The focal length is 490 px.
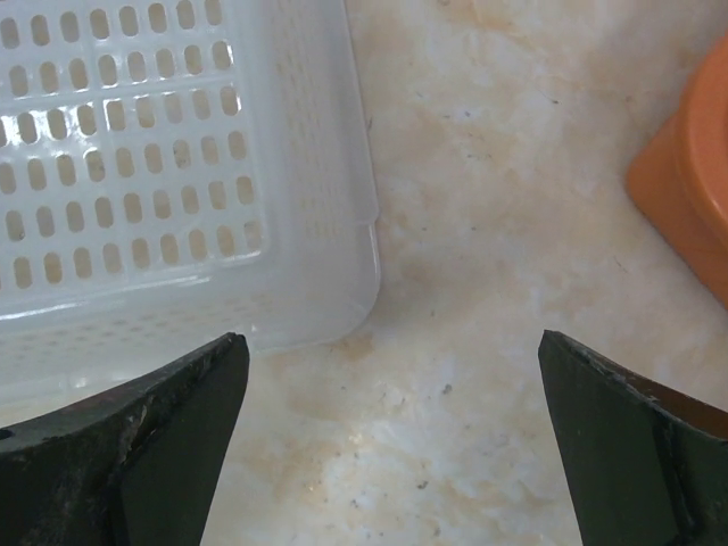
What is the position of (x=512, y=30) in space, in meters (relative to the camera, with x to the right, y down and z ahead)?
(0.088, -0.143, 0.282)

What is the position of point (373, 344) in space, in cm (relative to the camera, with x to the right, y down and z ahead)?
(0.6, 4.0, 27.8)

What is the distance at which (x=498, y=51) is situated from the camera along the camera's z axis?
0.282 meters

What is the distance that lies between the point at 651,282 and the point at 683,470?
0.827ft

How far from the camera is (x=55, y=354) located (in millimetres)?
268

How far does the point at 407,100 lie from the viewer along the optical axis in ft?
0.915

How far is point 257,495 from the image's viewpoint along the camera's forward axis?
27.5 cm

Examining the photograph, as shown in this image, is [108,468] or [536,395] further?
[536,395]

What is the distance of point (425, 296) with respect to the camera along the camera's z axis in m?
0.280

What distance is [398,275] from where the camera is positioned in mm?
279

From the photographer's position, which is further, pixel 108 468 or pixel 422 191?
pixel 422 191

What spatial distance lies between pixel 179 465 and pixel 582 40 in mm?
306

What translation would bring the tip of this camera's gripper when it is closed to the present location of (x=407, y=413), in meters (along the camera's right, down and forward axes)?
(0.016, 0.059, 0.130)

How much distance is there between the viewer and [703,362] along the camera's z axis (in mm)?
288

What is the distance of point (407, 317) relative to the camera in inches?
10.99

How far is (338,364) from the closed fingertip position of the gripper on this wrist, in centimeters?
13.4

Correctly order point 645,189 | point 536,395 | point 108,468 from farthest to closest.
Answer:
point 536,395 → point 645,189 → point 108,468

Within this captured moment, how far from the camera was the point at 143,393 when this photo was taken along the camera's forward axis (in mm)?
98

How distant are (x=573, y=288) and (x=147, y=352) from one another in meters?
0.243

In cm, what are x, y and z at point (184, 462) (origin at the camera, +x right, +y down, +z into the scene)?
(-3.8, 4.1, 10.9)

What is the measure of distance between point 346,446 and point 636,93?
0.272 meters

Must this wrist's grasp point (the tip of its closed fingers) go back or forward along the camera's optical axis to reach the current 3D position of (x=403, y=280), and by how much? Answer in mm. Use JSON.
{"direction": "forward", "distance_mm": 130}

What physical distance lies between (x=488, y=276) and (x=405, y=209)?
0.062 meters

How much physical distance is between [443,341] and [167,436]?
0.198 metres

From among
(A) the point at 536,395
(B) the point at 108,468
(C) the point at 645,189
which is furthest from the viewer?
(A) the point at 536,395

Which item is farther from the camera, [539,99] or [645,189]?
[539,99]

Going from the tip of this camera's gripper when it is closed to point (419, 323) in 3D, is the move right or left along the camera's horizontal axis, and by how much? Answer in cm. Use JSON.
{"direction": "right", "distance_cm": 2.3}
